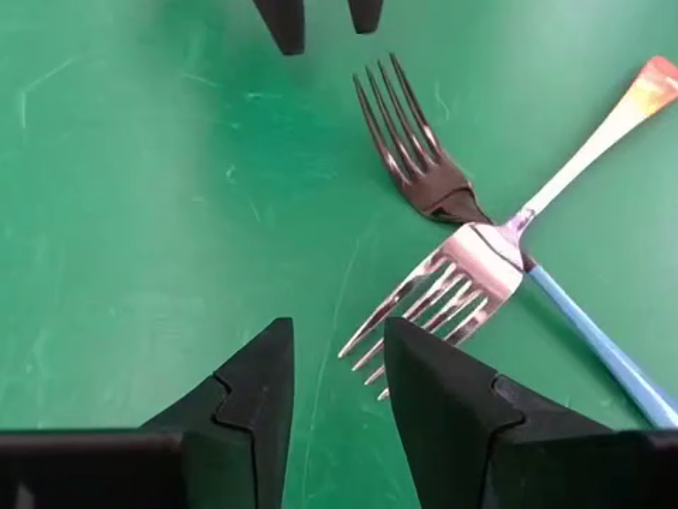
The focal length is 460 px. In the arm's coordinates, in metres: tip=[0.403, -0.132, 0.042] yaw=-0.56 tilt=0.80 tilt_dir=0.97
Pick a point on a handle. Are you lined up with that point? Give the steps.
Handle: at (658, 407)
Where the gripper would land, going straight down: (325, 374)
Gap right in the picture ≈ 0.104 m
Gap up in the picture ≈ -0.010 m
Picture right, in the arm's axes = (cos(yaw), sin(yaw)) = (cos(-0.56), sin(-0.56)) = (0.847, -0.531)
Picture up, in the arm's axes = (-sin(yaw), cos(yaw)) = (0.531, 0.847)
Move = gap right × picture right + gap up × picture up = 0.104 × (0.847, -0.531) + (-0.010) × (0.531, 0.847) = (0.083, -0.064) m
Goal = tip + move = (0.403, -0.132) + (0.083, -0.064) = (0.486, -0.196) m
Length of the move = √(0.083² + (-0.064)²) = 0.105 m
Lined up (within 0.02 m)? 0.105 ≥ 0.02, so no
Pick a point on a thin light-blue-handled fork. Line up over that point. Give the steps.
Thin light-blue-handled fork: at (427, 176)
Where the gripper would land, going straight down: (325, 374)
Gap right in the picture ≈ 0.039 m
Gap up in the picture ≈ 0.073 m
Picture right, in the arm's axes = (cos(yaw), sin(yaw)) = (cos(-0.56), sin(-0.56)) = (0.847, -0.531)
Picture up, in the arm's axes = (-sin(yaw), cos(yaw)) = (0.531, 0.847)
Move = gap right × picture right + gap up × picture up = 0.039 × (0.847, -0.531) + 0.073 × (0.531, 0.847) = (0.072, 0.041) m
Goal = tip + move = (0.403, -0.132) + (0.072, 0.041) = (0.475, -0.091) m
Length of the move = √(0.072² + 0.041²) = 0.083 m
Already lined up (within 0.02 m)? 0.083 ≥ 0.02, so no
